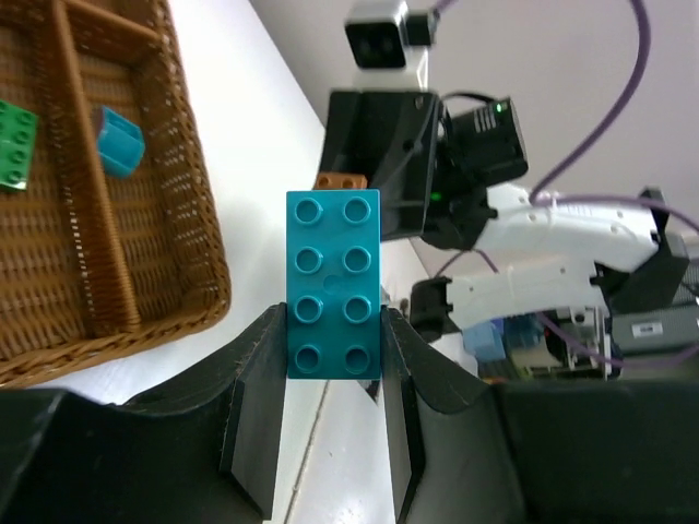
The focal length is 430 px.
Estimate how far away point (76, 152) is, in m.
0.32
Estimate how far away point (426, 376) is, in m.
0.09
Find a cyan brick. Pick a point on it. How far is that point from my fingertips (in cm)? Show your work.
Where the fingertips would meet: at (333, 316), depth ≈ 14.9 cm
Cyan brick: at (335, 286), depth ≈ 14.1 cm
Forward = object depth - fingertip depth = 14.1 - 14.9 = -0.8 cm
Right of the fingertips ≈ 0.1 cm
Down from the fingertips ≈ -1.1 cm
Distance = √(forward² + right² + down²) = √((-0.8)² + 0.1² + (-1.1)²) = 1.4 cm
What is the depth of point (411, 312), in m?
0.64
